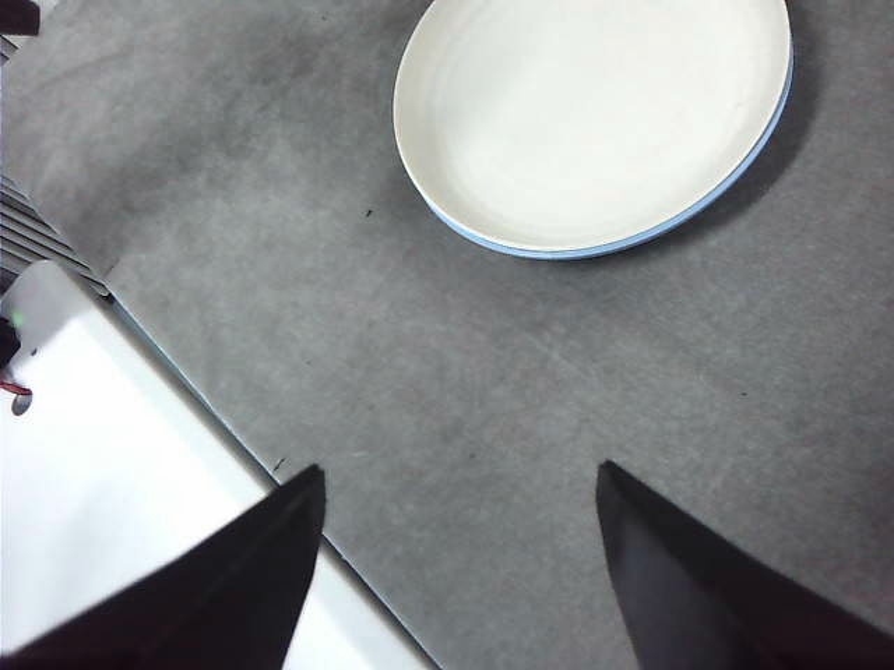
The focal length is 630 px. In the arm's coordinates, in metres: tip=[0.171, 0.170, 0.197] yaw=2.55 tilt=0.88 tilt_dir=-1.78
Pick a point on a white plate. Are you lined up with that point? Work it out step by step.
White plate: at (594, 117)
Spot straight below the gripper: (625, 561)
Offset right in the picture: about 0.010 m (as if seen from straight overhead; perspective puts the point's pixel left of the landing spot)
Offset up in the picture: about 0.226 m
Picture right, in the arm's axes = (cos(yaw), sin(yaw)) = (cos(2.55), sin(2.55)) = (-0.830, 0.558)
Picture up, in the arm's axes = (-sin(yaw), cos(yaw)) = (-0.558, -0.830)
Move = offset right * picture right + offset up * picture up = 0.010 * (-0.830, 0.558) + 0.226 * (-0.558, -0.830) = (-0.134, -0.182) m
Goal = tip + move = (0.171, 0.170) + (-0.134, -0.182) = (0.037, -0.012) m
Length of the move = sqrt((-0.134)^2 + (-0.182)^2) = 0.226 m
Lined up (within 0.02 m)? 0.226 >= 0.02, so no
